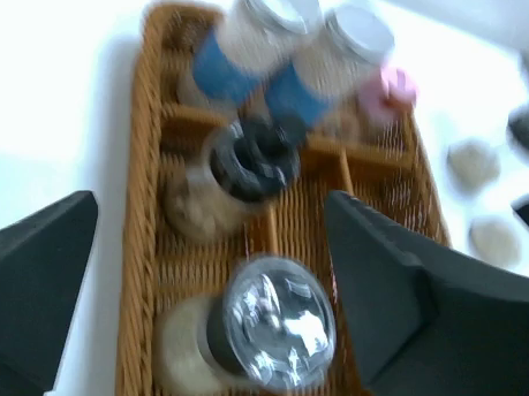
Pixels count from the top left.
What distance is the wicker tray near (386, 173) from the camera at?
~459 millimeters

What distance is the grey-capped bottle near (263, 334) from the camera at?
~206 millimeters

